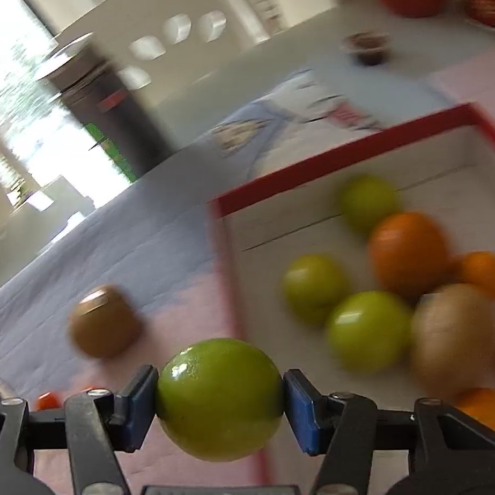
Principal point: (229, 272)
Prompt: What are the coordinates, in cm, of the green apple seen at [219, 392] in a camera-centered frame with axes x forward, y left, z up?
Response: 11.4, 0.1, -3.3

